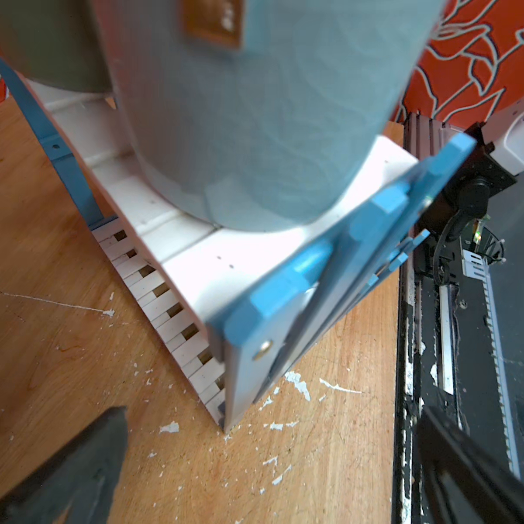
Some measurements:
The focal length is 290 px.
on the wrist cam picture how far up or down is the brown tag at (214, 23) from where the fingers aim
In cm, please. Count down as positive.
-9.7
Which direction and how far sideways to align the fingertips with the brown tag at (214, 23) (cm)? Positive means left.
0.8
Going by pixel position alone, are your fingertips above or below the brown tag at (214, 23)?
below
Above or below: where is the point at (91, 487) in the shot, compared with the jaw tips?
below
